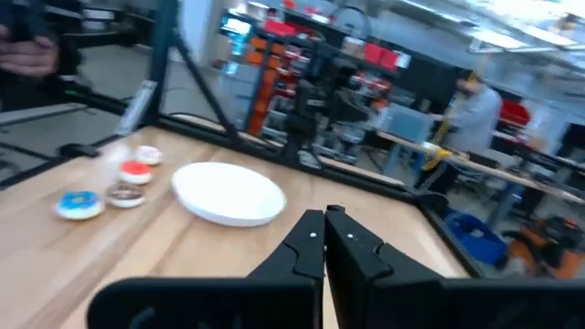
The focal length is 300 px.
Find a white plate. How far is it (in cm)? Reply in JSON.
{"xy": [224, 192], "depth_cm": 51.6}
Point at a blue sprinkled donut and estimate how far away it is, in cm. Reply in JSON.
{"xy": [76, 200], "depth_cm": 36.9}
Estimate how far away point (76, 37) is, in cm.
69.8
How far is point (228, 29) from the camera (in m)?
4.292
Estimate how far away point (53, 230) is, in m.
0.336
